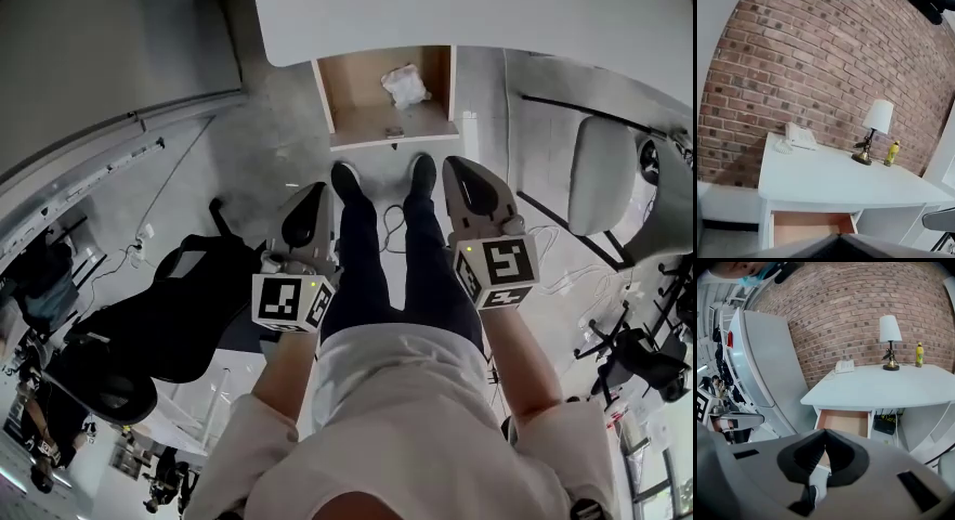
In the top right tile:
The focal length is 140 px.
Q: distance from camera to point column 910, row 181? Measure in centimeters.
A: 74.8 centimeters
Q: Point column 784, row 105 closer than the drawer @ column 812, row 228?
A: no
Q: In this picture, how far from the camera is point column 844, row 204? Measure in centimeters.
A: 38.0 centimeters
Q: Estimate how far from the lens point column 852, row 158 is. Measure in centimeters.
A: 82.5 centimeters
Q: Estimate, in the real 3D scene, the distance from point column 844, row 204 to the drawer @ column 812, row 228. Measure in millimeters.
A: 181 millimeters
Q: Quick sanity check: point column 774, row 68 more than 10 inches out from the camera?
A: yes
